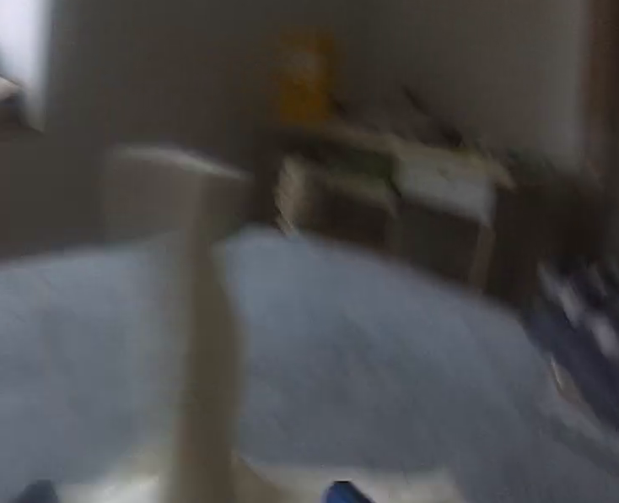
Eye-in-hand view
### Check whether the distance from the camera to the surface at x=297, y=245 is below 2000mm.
yes

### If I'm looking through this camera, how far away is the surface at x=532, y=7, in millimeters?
1830mm

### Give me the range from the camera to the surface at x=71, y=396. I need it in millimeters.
555mm

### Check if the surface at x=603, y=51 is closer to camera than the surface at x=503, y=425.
no

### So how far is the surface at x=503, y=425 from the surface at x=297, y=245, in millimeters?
612mm

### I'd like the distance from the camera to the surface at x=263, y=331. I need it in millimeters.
770mm

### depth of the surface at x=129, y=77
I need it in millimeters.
1680mm

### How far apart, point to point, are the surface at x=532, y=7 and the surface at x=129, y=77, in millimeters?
1256mm

